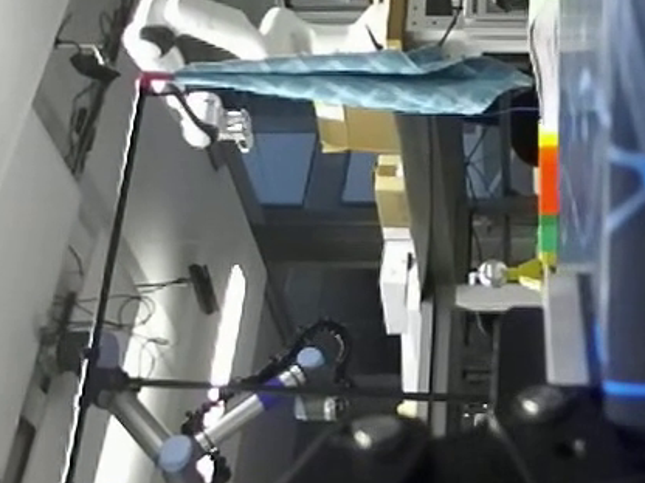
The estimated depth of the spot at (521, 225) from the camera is 4.87 meters.
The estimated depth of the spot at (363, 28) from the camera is 2.82 meters.
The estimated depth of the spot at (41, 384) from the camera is 4.28 meters.
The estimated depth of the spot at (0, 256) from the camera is 4.00 meters.
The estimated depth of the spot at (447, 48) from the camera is 2.15 meters.
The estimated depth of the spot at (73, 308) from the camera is 4.52 meters.
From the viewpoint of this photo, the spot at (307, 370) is 3.99 meters away.
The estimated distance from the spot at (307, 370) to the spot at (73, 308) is 1.08 meters.
